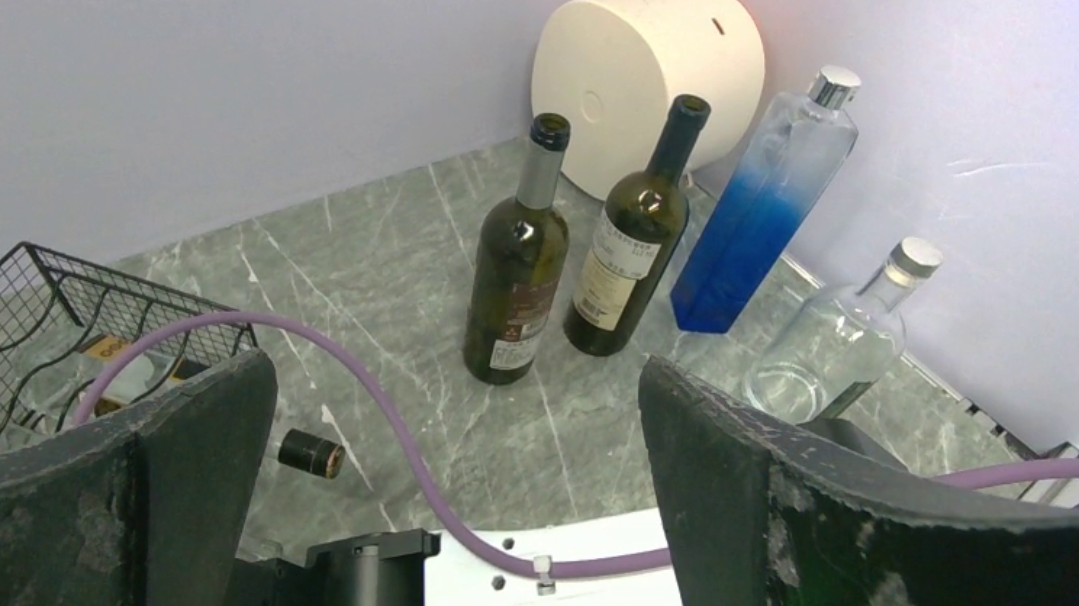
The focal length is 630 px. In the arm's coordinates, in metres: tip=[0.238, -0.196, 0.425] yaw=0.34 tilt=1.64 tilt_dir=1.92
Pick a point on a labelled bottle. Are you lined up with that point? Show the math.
Labelled bottle: at (522, 238)
Where the gripper would land if it went straight down: (414, 601)
Error right in the image ≈ 0.064 m
Error up in the image ≈ 0.276 m
Image right, in the arm's axes = (cos(yaw), sin(yaw)) = (cos(0.34), sin(0.34)) = (0.943, 0.333)
Image up, in the arm's axes = (-sin(yaw), cos(yaw)) = (-0.333, 0.943)
Move = error right × image right + error up × image up = 0.064 × (0.943, 0.333) + 0.276 × (-0.333, 0.943) = (-0.032, 0.282) m
Target = tip + move = (0.238, -0.196) + (-0.032, 0.282) = (0.206, 0.086) m
Distance to move = √((-0.032)² + 0.282²) = 0.284 m
Lined up (within 0.02 m)? 0.284 ≥ 0.02, so no
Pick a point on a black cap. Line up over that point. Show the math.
Black cap: at (548, 126)
Where the gripper would land if it went straight down: (414, 601)
Error right in the image ≈ 0.068 m
Error up in the image ≈ 0.300 m
Image right, in the arm's axes = (cos(yaw), sin(yaw)) = (cos(0.34), sin(0.34)) = (0.943, 0.333)
Image up, in the arm's axes = (-sin(yaw), cos(yaw)) = (-0.333, 0.943)
Move = error right × image right + error up × image up = 0.068 × (0.943, 0.333) + 0.300 × (-0.333, 0.943) = (-0.036, 0.306) m
Target = tip + move = (0.238, -0.196) + (-0.036, 0.306) = (0.202, 0.110) m
Distance to move = √((-0.036)² + 0.306²) = 0.308 m
Lined up already (within 0.02 m)? 0.308 ≥ 0.02, so no
